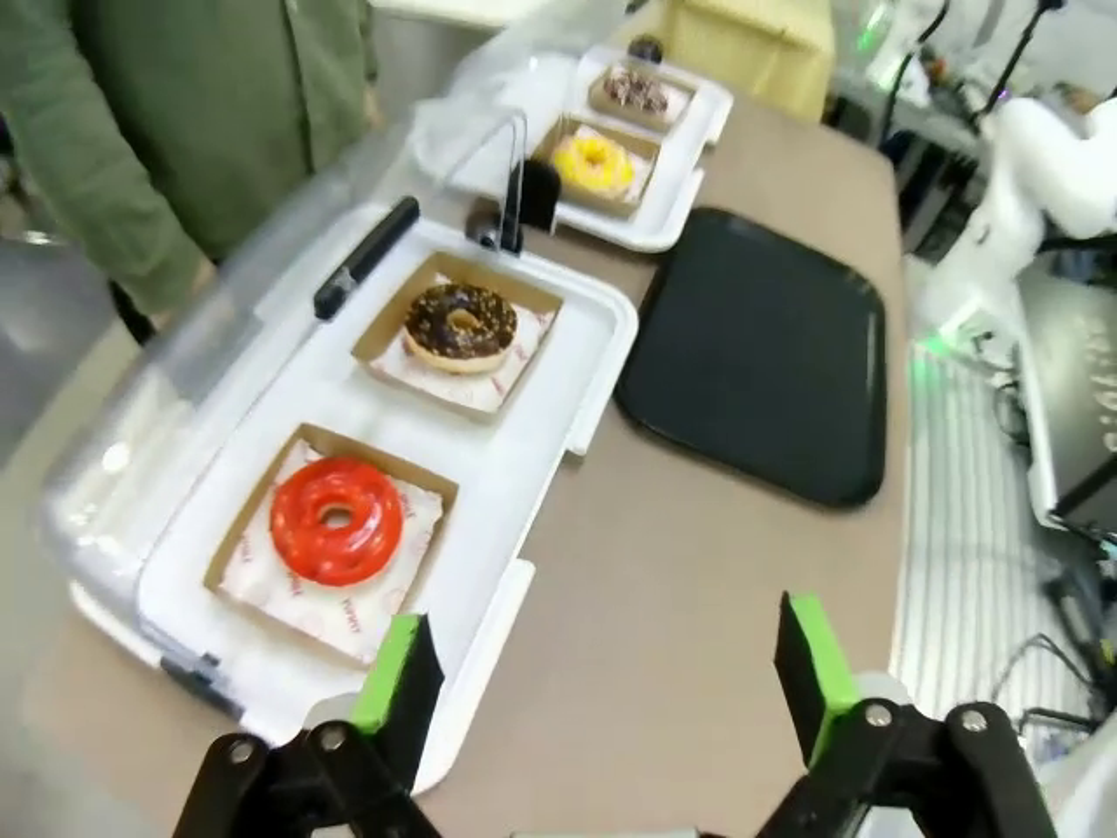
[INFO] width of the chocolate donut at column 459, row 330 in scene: 0.09 metres
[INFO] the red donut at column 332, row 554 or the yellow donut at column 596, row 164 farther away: The yellow donut
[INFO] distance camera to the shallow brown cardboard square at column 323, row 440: 0.44 metres
